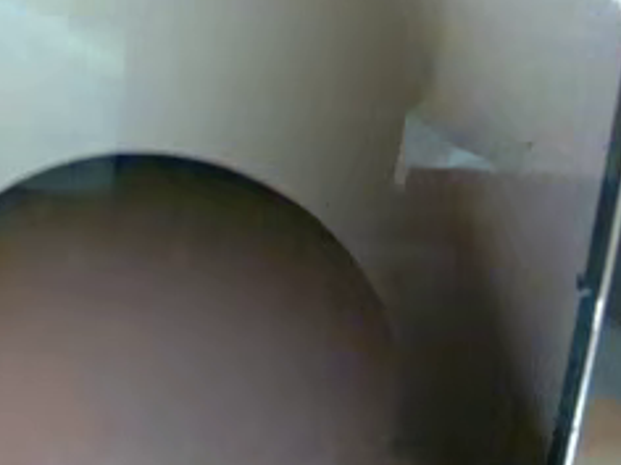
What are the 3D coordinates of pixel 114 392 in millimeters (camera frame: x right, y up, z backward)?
(-19, -15, -78)

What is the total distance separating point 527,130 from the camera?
76 millimetres

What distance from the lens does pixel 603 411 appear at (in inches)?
40.96

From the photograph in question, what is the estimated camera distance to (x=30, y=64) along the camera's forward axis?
70 millimetres

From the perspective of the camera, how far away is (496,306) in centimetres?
8.0

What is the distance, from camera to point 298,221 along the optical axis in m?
0.077

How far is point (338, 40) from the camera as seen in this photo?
7.4cm

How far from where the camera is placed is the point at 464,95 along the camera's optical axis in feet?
0.247

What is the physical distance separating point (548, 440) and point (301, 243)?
0.100 ft

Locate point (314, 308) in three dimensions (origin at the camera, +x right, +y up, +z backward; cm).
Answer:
(0.0, -0.7, -7.9)

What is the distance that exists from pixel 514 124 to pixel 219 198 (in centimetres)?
2.5

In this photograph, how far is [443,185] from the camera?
0.253ft

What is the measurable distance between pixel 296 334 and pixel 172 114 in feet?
0.075

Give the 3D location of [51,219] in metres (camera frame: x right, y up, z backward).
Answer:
(-0.023, 0.001, -0.074)

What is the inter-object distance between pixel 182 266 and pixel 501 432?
34mm

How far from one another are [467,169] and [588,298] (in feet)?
0.053

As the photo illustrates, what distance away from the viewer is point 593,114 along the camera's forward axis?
0.250 ft
